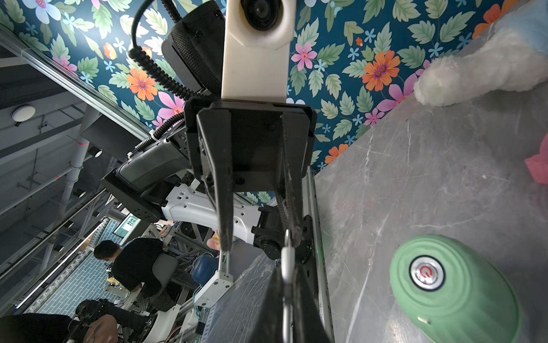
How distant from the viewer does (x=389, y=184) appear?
39.7cm

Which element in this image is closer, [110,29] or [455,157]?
[455,157]

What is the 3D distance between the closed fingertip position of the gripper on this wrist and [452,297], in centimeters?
15.2

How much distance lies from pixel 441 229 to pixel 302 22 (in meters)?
0.515

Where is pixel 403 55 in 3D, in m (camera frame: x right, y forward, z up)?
(0.319, 0.510, 0.277)

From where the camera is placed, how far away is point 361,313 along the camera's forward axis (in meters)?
0.301

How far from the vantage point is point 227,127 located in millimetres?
118

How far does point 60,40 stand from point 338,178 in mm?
873

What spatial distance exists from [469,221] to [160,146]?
0.435 meters

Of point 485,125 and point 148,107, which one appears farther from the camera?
point 148,107

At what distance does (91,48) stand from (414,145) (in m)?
0.884

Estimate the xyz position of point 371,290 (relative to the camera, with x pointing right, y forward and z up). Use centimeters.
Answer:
(14.2, 30.8, -18.5)

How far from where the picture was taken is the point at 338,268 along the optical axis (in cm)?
37.8

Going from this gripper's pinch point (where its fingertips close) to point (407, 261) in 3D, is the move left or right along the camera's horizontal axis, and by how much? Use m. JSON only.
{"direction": "right", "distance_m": 0.123}

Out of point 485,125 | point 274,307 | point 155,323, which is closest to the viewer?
point 274,307

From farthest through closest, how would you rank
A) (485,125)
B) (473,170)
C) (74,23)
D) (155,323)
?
(155,323) → (74,23) → (485,125) → (473,170)

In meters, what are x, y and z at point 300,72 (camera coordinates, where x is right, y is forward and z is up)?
(0.050, 0.559, 0.256)

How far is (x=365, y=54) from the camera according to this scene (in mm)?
522

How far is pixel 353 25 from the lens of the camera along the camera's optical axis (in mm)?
491

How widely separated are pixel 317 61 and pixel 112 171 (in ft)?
1.725

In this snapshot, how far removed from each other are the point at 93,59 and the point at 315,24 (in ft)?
2.137

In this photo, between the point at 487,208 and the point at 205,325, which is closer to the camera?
the point at 487,208

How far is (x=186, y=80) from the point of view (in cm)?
19.3

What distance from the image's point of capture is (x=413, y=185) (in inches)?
13.95

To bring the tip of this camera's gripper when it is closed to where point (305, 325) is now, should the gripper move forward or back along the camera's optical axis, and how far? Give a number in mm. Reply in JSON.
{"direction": "back", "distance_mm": 35}

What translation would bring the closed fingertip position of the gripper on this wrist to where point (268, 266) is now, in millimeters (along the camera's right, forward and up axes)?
(-42, 466, -220)

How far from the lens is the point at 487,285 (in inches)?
5.77
